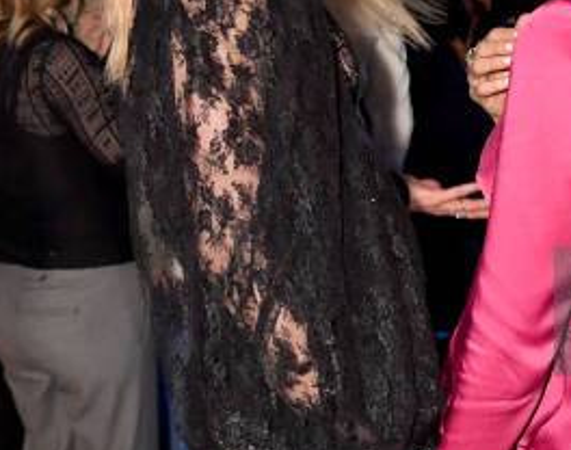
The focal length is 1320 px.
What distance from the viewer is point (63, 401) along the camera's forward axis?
2.96 metres

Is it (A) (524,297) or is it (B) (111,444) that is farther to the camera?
(B) (111,444)

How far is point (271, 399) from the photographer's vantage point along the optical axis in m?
1.50

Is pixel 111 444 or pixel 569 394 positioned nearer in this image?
pixel 569 394

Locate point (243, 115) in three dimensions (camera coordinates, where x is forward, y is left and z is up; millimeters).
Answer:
(1446, 46, 119)

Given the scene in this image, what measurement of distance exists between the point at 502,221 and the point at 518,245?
0.03m

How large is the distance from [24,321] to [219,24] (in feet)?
5.11

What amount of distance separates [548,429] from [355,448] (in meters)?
0.28

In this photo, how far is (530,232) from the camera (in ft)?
4.86

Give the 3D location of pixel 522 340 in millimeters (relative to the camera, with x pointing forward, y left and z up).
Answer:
(1523, -274, -135)

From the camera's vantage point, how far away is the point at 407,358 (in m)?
1.53

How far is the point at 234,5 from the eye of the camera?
1445 mm

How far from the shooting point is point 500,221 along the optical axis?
149 cm

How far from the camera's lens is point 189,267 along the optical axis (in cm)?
152

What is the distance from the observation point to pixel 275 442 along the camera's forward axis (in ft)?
4.96

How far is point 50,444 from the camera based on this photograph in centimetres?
303

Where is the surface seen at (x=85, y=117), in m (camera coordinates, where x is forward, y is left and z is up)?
(2.71, 0.40, 0.22)

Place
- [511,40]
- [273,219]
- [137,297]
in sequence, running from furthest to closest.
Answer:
[137,297], [511,40], [273,219]

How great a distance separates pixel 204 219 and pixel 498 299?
1.14 feet

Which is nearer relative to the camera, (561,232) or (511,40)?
(561,232)

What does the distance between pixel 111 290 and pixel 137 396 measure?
0.25m

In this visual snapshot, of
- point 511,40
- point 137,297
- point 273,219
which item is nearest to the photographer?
point 273,219

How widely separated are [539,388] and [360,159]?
35cm
